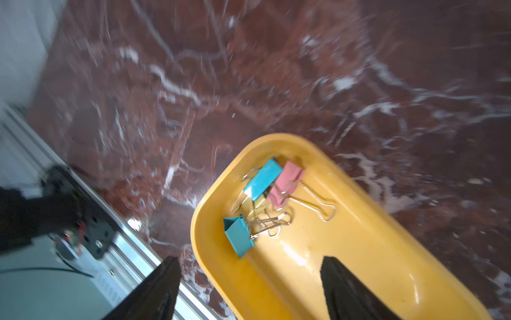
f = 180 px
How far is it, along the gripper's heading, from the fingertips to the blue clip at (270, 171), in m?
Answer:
0.12 metres or so.
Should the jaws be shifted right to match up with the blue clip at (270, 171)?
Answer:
Yes.
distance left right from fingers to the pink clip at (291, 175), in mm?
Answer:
Approximately 46 millimetres to the right.
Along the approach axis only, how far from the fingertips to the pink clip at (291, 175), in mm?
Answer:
The pink clip at (291, 175): 112 millimetres.
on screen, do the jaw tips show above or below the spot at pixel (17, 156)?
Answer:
In the image, the jaw tips are below the spot at pixel (17, 156).
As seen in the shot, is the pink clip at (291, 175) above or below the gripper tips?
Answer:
In the shot, the pink clip at (291, 175) is above the gripper tips.
